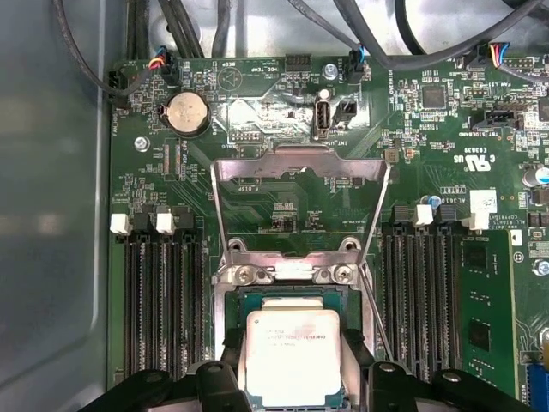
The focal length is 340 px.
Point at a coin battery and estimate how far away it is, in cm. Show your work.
Pixel: (186, 112)
Edge pixels: (171, 97), (204, 131)
Span in the image = √((204 - 171)² + (131 - 97)²) = 47 px
Real span ≈ 2.3 cm
Distance from the camera = focal length × real span / span in the image = 340 × 2.3 / 47 = 16.6 cm
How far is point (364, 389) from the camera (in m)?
0.11
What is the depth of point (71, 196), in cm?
14.2
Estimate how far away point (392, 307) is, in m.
0.16
